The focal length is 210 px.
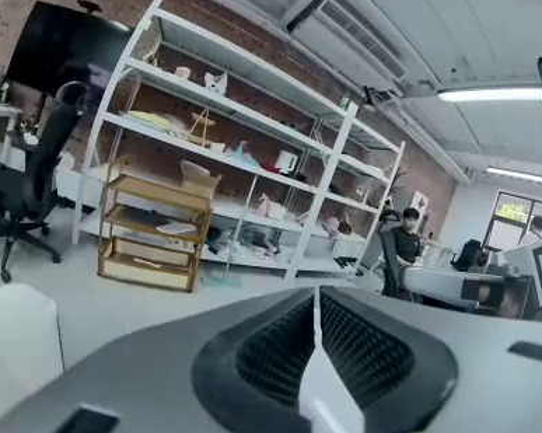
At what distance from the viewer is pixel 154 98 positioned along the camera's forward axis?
5.783 ft

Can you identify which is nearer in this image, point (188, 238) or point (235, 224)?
point (188, 238)

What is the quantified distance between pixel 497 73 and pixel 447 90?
1.999 feet

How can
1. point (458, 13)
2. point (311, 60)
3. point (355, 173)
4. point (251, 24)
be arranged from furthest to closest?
point (355, 173) > point (311, 60) > point (251, 24) > point (458, 13)

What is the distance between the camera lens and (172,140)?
1.44m

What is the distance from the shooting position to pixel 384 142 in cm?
208.0

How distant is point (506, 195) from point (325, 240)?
4519 mm

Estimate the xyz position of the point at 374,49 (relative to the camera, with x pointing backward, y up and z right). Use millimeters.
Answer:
(-1544, 1667, 988)

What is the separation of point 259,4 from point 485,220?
5.95 meters

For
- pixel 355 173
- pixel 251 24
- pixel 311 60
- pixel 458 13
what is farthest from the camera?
pixel 355 173

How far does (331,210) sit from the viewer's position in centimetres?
289.3

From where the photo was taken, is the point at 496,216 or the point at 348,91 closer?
the point at 348,91

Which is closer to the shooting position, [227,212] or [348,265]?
[227,212]

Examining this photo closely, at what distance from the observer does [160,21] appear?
47.25 inches

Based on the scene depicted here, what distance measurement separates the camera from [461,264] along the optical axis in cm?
353.5

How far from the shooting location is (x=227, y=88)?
194.5 cm

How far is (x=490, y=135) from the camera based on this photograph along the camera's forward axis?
2.02 meters

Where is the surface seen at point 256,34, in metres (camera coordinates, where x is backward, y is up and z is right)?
(-1.832, 1.961, -0.243)

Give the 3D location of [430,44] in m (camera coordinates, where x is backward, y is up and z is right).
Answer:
(-1.267, 1.670, 1.513)

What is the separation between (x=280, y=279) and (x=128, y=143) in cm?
199.9

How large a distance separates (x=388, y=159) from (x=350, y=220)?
1.20 metres

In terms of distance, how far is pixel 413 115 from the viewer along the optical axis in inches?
106.57

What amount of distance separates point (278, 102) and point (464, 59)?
208.2cm
